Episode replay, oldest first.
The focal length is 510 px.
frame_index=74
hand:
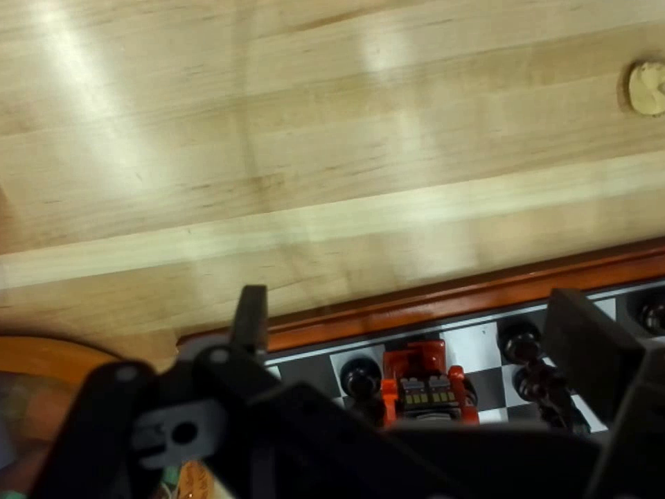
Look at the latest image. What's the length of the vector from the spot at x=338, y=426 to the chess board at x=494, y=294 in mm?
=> 292
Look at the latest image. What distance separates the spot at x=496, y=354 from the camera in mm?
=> 368
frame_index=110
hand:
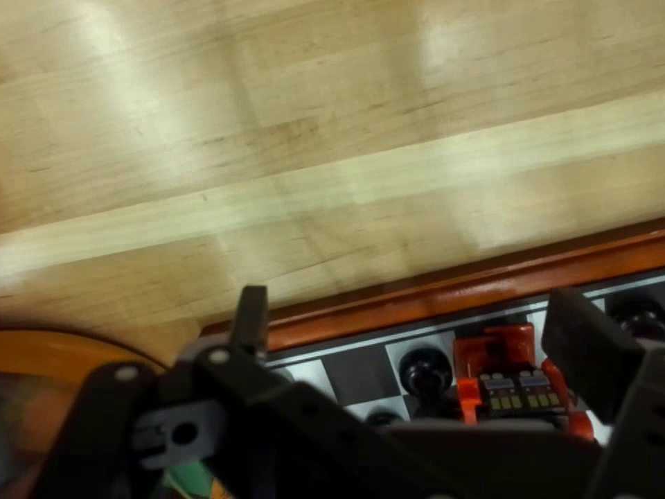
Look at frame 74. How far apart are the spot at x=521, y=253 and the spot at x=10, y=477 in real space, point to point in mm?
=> 349
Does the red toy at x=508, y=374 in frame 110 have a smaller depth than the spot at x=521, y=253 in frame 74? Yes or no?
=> Yes
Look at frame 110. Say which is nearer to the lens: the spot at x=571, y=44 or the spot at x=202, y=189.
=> spot at x=571, y=44
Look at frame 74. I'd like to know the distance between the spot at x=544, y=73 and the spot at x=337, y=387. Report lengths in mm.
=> 254
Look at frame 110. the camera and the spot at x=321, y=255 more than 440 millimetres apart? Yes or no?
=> No
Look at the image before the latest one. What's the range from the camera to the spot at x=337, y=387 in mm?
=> 379
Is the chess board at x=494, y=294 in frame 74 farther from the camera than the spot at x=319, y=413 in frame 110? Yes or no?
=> Yes
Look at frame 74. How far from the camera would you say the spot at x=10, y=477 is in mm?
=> 280
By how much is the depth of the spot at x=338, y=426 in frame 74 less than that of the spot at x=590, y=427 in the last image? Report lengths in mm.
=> 136
